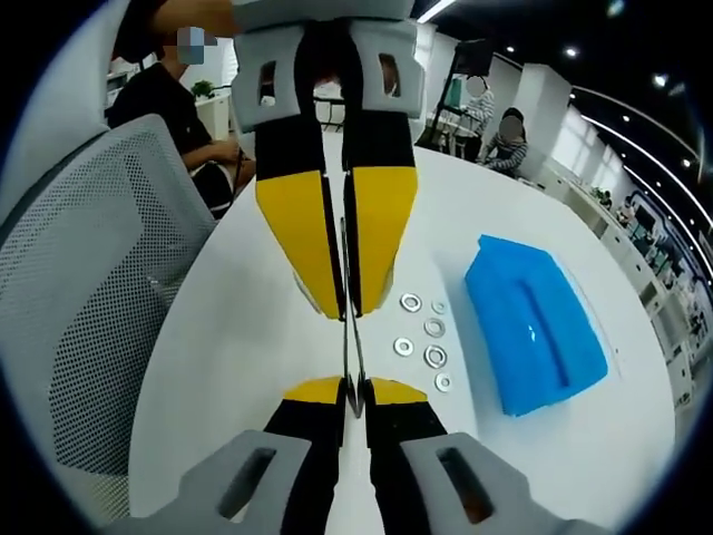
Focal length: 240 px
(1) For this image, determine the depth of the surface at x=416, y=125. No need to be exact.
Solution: Approx. 7 centimeters
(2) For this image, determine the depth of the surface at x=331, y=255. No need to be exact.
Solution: Approx. 7 centimeters
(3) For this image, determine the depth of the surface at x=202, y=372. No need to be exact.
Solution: Approx. 12 centimeters
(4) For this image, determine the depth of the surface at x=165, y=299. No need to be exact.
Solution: Approx. 18 centimeters
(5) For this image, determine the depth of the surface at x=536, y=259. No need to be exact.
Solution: Approx. 22 centimeters
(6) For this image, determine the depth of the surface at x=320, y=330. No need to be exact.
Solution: Approx. 17 centimeters
